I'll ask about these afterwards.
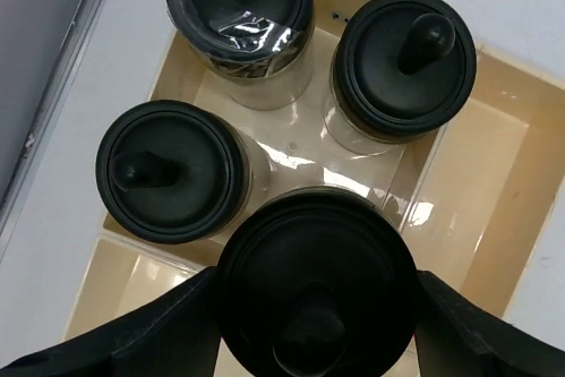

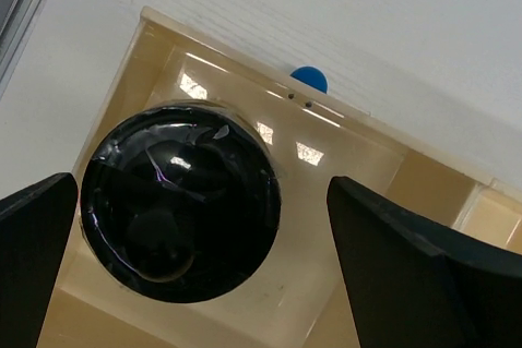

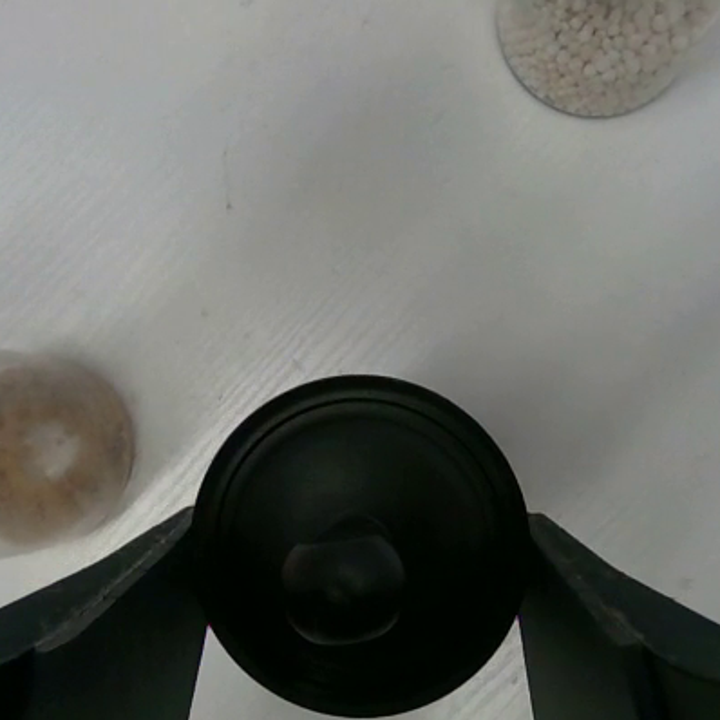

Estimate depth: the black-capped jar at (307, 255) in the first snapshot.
Maybe 12.7 centimeters.
